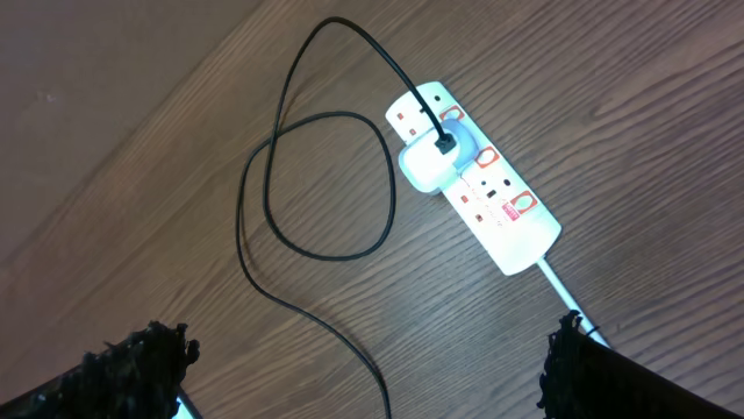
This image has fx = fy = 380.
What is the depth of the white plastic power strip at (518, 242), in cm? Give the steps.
Actual span ≈ 28.1 cm
Opposite edges: (398, 99), (591, 329)
Apparent span = √((591 - 398)² + (329 - 99)²) = 300 px
Depth = focal length · actual span / apparent span = 380 · 28.1 / 300 = 35.6 cm
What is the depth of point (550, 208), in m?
0.352
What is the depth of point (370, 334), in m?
0.406
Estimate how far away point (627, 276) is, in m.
0.325
